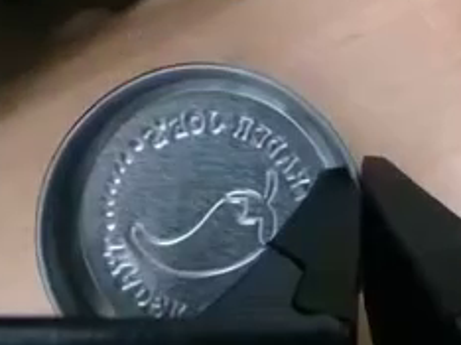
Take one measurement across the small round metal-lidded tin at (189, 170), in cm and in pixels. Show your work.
True span ≈ 5.2 cm
Endpoints: (51, 296), (281, 87)
Span in pixels = √((281 − 51)² + (296 − 87)²) = 311 px
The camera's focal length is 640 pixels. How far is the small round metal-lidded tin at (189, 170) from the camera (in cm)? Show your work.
Depth = focal length × true span ÷ span in pixels = 640 × 5.2 ÷ 311 = 10.7 cm
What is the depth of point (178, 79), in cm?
11.0
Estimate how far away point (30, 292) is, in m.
0.112
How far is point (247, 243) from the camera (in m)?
0.105
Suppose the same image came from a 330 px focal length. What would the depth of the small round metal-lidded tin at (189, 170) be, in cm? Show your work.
Depth = focal length × true span ÷ span in pixels = 330 × 5.2 ÷ 311 = 5.5 cm
